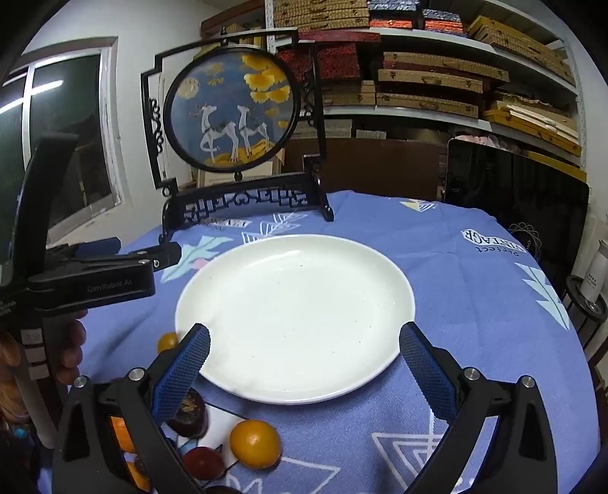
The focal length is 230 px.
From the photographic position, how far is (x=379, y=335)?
0.210 metres

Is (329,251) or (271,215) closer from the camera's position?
(329,251)

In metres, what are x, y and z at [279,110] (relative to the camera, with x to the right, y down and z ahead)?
(-0.055, -0.317, 0.425)

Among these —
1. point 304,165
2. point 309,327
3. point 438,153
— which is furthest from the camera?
point 438,153

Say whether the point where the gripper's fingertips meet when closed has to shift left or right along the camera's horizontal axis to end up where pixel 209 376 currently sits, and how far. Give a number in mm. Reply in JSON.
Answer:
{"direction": "left", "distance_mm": 75}

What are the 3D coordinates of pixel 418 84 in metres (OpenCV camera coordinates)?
(0.541, -0.829, 0.788)

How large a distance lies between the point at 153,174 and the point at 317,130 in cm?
38.8

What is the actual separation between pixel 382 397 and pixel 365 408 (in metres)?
0.018

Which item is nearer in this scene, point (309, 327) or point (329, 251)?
point (309, 327)

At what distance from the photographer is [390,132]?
1.030m

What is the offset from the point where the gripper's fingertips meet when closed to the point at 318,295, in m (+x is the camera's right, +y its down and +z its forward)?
(0.014, 0.007, 0.147)

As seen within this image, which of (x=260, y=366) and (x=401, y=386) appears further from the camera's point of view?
(x=260, y=366)

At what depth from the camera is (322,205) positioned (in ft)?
1.660

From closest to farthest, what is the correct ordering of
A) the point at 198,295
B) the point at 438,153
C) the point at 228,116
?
the point at 198,295, the point at 228,116, the point at 438,153

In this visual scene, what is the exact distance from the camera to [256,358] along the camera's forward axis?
7.96 inches

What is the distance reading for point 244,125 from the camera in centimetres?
43.1

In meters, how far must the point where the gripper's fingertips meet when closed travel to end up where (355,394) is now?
0.096

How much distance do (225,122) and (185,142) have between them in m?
0.101

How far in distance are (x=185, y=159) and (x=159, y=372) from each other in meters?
0.505

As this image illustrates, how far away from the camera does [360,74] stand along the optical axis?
0.822 metres

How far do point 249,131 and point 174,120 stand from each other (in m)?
0.179

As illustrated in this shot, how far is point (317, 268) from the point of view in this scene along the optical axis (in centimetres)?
32.4

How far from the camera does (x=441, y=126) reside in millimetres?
914

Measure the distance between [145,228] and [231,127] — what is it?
1134mm

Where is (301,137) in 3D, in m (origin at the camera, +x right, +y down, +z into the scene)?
(-0.020, -0.662, 1.158)

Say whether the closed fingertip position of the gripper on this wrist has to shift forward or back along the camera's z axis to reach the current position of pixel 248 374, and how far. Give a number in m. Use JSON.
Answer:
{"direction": "forward", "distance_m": 0.055}

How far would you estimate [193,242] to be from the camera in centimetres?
44.0
